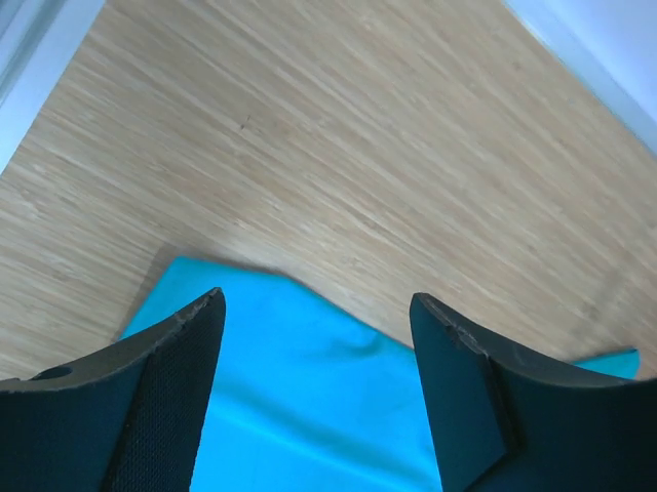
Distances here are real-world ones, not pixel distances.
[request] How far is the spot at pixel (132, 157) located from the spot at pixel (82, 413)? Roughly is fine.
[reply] 244 mm
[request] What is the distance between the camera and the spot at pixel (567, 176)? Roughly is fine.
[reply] The spot at pixel (567, 176) sits about 372 mm away.
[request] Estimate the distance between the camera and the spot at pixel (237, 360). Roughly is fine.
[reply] 311 mm.
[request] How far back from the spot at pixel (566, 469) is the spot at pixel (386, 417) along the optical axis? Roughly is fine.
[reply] About 296 mm further away.
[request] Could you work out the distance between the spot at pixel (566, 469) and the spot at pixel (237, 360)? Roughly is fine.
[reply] About 277 mm, straight-line.
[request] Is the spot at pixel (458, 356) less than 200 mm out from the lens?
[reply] Yes.
